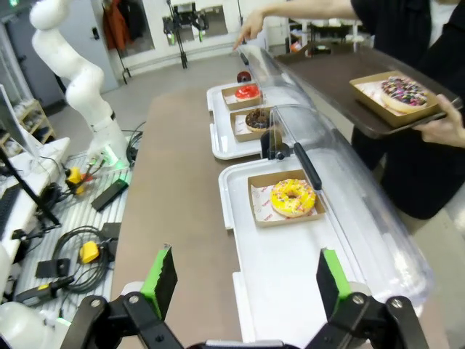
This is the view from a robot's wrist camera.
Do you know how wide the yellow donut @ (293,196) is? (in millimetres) 90 mm
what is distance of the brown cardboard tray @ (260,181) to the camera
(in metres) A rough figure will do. 0.59 m
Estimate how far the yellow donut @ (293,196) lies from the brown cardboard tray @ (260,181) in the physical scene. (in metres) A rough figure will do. 0.09 m
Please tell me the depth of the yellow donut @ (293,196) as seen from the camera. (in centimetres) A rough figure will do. 54 cm
